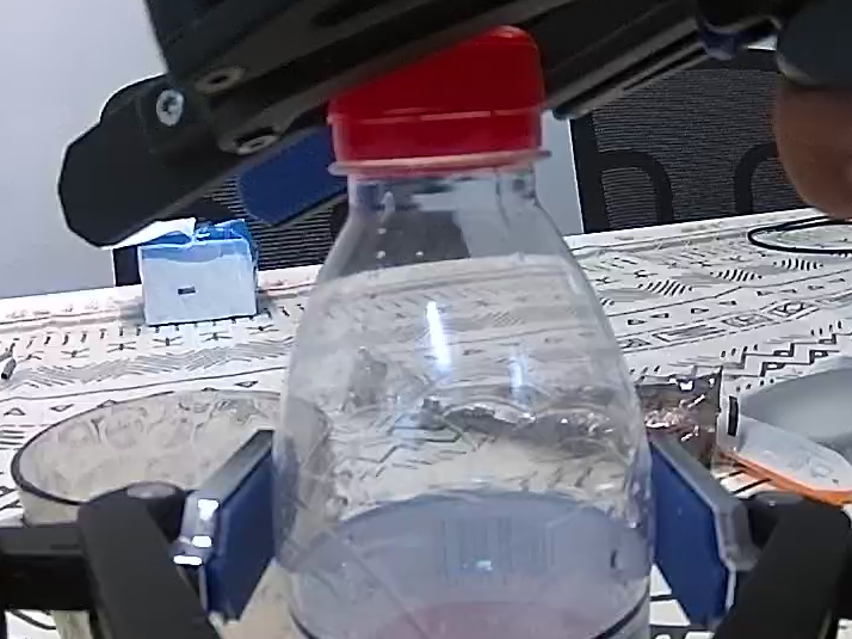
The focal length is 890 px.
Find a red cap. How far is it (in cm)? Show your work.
Position in the image: (462, 104)
Endpoints: (330, 124), (543, 86)
Apparent span = √((543 - 330)² + (124 - 86)²) = 216 px
Physical span ≈ 3.0 cm
Depth = focal length · physical span / apparent span = 890 · 3.0 / 216 = 12.4 cm
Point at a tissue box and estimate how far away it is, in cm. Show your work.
Position in the image: (197, 276)
Endpoints: (140, 280), (255, 266)
Apparent span = √((255 - 140)² + (280 - 266)²) = 116 px
Physical span ≈ 11.8 cm
Depth = focal length · physical span / apparent span = 890 · 11.8 / 116 = 90.5 cm
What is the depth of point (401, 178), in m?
0.12
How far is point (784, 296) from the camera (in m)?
0.81
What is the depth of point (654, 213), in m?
1.55
